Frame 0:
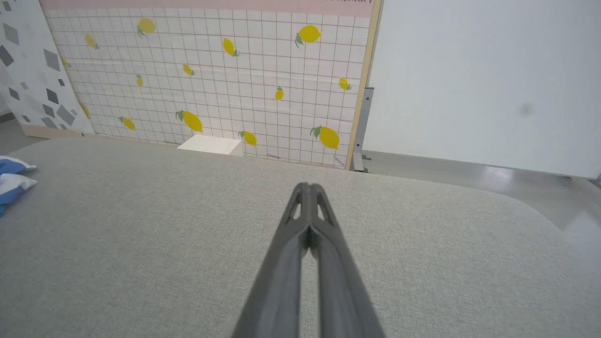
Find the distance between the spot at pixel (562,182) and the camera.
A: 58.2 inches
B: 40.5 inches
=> B
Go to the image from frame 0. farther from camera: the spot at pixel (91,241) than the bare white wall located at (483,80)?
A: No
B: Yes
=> A
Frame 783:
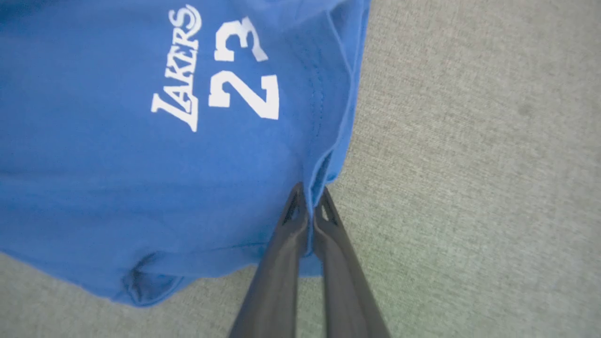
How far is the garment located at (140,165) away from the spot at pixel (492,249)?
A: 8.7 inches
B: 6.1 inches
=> B
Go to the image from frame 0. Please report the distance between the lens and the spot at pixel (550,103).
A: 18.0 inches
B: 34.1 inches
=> B
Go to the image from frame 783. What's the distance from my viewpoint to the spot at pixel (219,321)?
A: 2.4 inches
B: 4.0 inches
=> B
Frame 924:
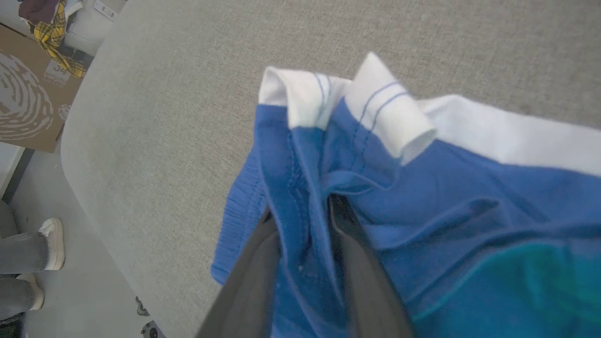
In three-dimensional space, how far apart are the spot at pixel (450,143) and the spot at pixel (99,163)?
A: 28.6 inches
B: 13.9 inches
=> B
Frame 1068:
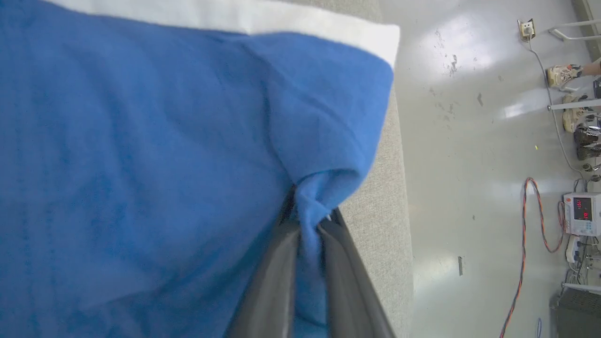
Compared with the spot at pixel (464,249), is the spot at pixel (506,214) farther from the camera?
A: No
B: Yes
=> B
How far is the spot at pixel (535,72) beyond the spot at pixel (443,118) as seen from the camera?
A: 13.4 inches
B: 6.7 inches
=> A
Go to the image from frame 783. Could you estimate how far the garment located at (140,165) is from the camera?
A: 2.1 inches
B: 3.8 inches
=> B
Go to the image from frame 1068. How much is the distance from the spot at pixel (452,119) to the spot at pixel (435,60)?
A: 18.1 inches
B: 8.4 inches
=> B
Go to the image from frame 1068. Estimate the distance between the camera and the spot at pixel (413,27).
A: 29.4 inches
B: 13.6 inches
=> A
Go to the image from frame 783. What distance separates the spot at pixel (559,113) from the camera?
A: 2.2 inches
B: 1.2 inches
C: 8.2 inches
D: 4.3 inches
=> D
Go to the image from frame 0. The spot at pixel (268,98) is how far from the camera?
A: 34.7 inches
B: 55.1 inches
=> A
